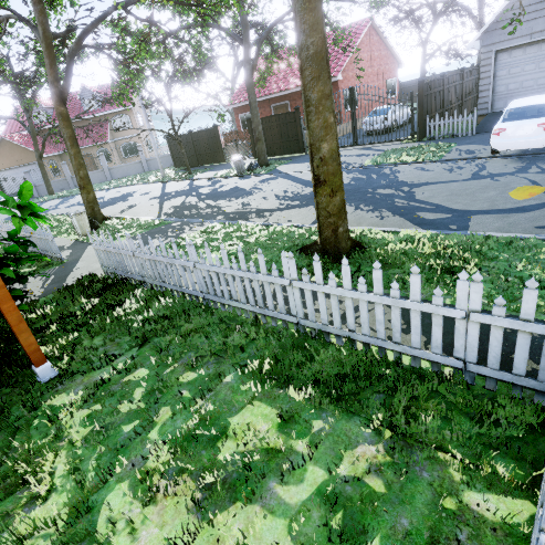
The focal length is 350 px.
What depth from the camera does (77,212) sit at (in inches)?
501

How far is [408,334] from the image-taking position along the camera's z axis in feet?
14.9

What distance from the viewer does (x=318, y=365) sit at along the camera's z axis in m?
3.86

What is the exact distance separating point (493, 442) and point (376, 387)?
1.08 metres

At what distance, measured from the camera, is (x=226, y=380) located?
412 cm

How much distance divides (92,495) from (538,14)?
20.7 m

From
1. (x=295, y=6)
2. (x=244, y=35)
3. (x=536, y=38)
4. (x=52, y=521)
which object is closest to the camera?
(x=52, y=521)

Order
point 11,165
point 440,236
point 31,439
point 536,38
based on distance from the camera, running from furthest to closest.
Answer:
point 11,165, point 536,38, point 440,236, point 31,439

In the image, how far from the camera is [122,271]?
789cm

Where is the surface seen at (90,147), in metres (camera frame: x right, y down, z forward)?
(-20.81, -14.20, 39.21)

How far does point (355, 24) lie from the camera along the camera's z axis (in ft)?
87.0

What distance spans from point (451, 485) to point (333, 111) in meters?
5.51

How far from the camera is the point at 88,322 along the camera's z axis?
6199mm

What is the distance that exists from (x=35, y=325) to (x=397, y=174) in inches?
470

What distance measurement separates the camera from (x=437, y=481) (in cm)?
271

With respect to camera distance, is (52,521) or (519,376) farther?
(519,376)

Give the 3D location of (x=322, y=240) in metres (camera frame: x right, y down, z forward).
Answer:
(0.96, -0.63, 7.14)

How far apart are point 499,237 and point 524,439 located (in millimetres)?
4684

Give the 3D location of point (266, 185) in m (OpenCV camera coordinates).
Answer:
(-0.30, -3.88, 15.90)

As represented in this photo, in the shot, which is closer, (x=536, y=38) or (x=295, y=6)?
(x=295, y=6)

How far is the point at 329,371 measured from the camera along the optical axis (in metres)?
3.86

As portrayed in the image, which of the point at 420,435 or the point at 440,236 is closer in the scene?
the point at 420,435

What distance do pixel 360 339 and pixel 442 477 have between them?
5.71 ft
